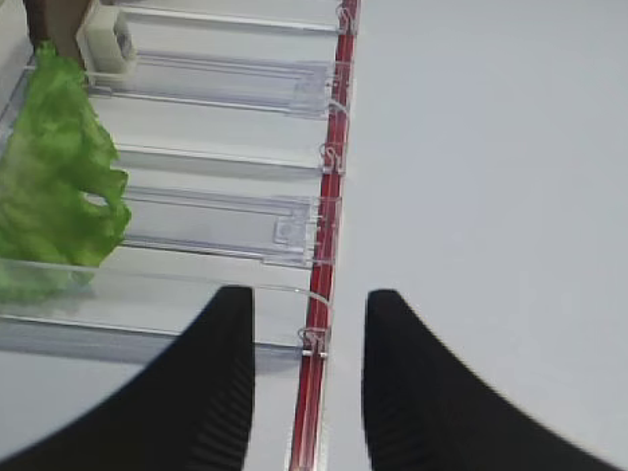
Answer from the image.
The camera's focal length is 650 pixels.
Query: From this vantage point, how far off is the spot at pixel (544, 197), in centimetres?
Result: Approximately 35.4 cm.
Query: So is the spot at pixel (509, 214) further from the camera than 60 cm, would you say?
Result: No.
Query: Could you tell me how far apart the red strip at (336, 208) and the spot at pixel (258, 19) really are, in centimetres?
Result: That's roughly 15.9 cm.
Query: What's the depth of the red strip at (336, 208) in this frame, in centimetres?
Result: Somewhere near 34.5 cm.
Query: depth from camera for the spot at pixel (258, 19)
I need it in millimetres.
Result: Maybe 424 mm.
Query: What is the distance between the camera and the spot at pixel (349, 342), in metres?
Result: 0.305 m from the camera.
